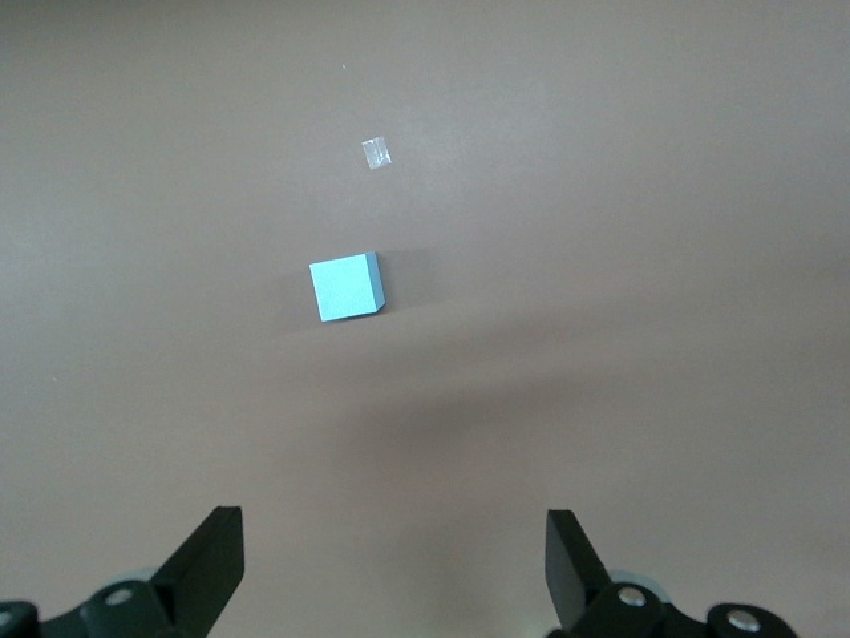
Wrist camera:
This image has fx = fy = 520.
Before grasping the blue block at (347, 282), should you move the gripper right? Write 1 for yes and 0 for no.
0
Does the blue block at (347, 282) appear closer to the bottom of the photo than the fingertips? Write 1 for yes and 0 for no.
0
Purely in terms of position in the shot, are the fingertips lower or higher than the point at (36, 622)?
higher
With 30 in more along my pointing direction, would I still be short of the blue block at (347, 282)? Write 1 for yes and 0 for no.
0
